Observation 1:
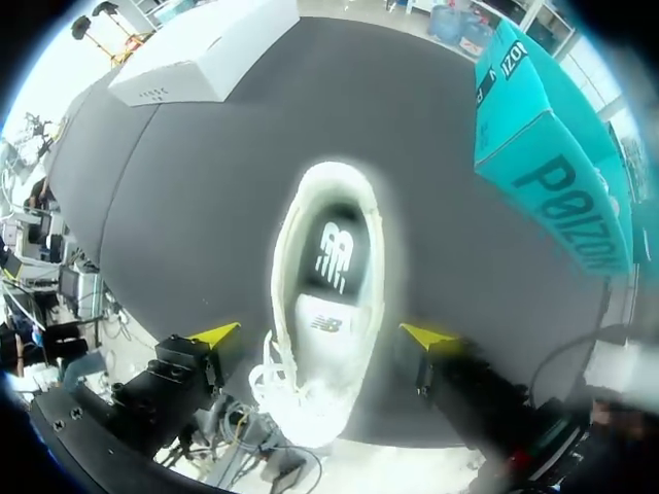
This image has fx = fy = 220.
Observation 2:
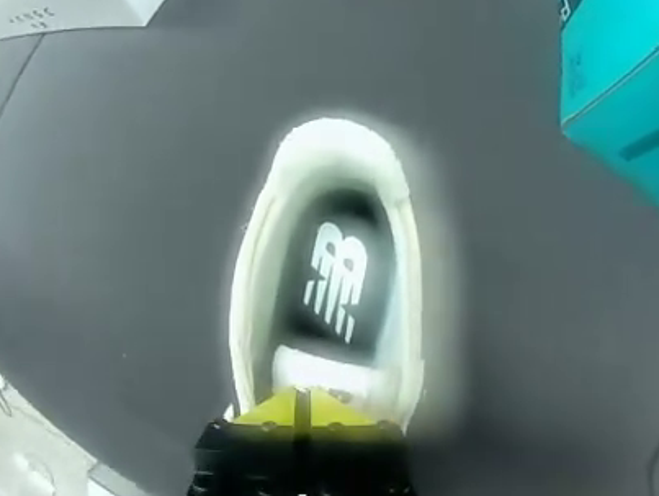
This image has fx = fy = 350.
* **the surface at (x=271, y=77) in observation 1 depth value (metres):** 0.256
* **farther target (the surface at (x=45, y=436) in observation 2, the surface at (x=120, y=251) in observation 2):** surface at (x=45, y=436) in observation 2
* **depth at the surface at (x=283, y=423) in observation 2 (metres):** 0.085
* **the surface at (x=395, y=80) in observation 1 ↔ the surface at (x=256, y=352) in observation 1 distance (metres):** 0.422
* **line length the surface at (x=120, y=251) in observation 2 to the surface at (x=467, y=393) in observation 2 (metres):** 0.274
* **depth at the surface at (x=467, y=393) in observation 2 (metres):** 0.211
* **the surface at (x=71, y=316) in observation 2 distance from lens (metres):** 0.225
